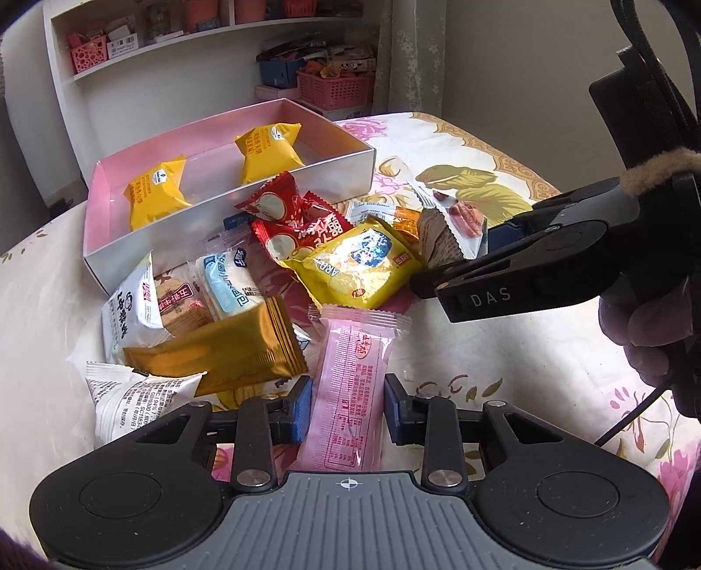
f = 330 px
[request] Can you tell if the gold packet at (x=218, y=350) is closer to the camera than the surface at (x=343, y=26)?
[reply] Yes.
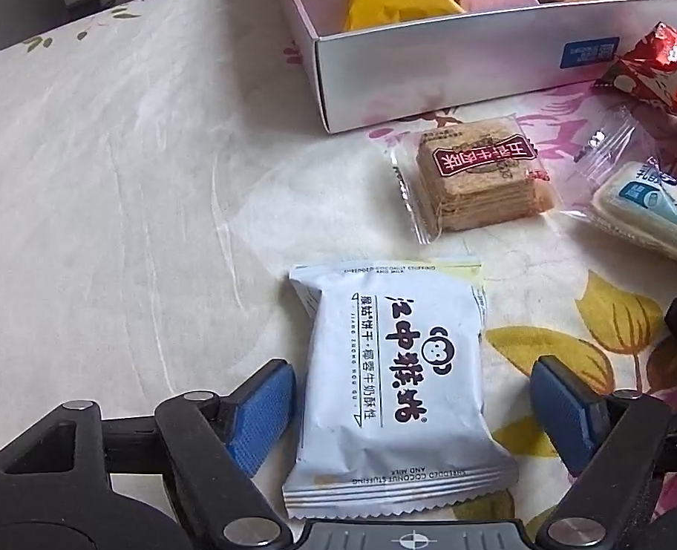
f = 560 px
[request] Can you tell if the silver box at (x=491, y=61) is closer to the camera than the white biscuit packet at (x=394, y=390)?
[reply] No.
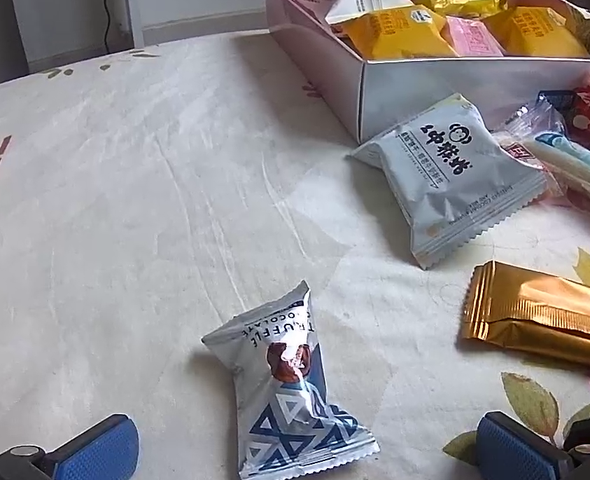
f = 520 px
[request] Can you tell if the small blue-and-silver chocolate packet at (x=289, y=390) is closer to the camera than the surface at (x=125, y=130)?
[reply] Yes.
